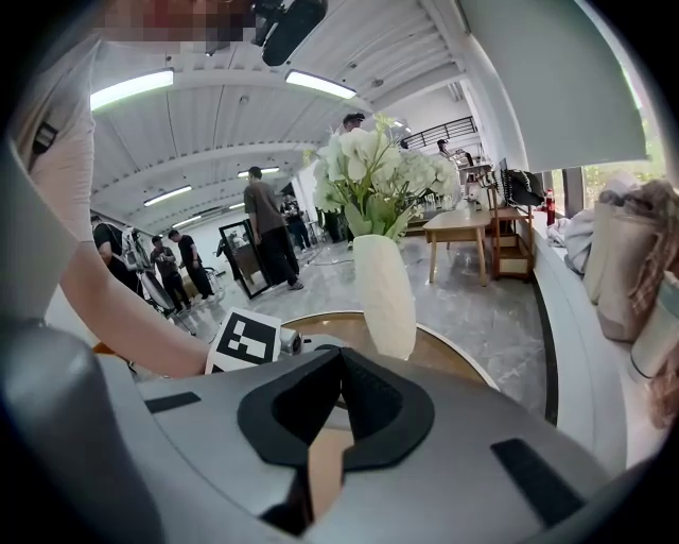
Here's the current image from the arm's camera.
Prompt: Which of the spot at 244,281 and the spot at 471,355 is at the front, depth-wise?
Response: spot at 471,355

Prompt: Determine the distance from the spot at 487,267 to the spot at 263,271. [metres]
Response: 2.70

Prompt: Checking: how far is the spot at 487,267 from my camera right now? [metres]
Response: 1.13

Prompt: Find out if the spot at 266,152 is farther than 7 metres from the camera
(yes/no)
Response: No

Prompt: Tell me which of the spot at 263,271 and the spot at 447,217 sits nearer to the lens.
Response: spot at 447,217

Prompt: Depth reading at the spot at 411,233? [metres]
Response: 2.83

